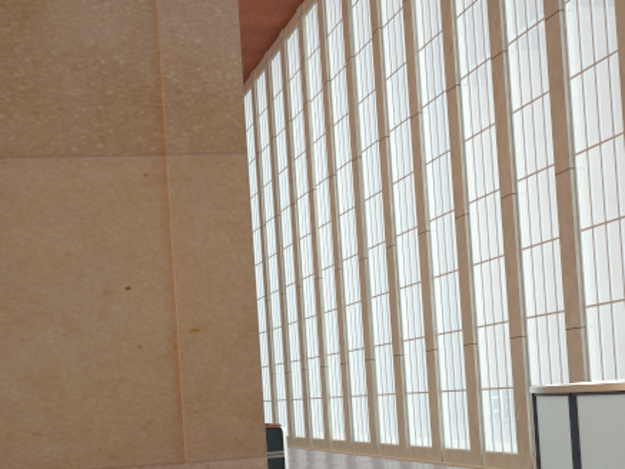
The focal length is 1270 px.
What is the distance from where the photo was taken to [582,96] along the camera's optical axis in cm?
2764

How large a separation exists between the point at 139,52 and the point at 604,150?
19.4 m

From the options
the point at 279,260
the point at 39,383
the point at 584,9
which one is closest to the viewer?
the point at 39,383

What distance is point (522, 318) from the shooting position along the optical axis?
30.7 m

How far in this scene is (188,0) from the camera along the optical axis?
8800 millimetres

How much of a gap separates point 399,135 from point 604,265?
14277 millimetres

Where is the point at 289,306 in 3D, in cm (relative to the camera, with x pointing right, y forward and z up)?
(-101, 5593, -320)

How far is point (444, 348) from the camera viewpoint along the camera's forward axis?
36.6m

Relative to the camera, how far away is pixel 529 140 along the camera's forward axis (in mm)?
30389

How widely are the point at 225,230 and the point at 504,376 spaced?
24449 millimetres

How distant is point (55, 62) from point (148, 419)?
95.8 inches

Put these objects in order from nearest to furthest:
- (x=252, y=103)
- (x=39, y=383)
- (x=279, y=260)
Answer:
1. (x=39, y=383)
2. (x=279, y=260)
3. (x=252, y=103)

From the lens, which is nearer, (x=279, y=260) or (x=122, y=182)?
(x=122, y=182)

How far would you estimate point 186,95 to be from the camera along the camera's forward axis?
8707 mm

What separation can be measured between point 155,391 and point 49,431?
2.40 ft

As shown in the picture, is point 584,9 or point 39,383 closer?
point 39,383

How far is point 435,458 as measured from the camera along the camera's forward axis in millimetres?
37046

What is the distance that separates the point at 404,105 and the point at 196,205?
103 ft

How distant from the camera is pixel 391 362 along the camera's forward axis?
4149 centimetres

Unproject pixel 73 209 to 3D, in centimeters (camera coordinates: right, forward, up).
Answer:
(-157, 845, 16)

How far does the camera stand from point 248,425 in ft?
27.8

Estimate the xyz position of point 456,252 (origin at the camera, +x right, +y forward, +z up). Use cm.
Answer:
(403, 3536, -51)
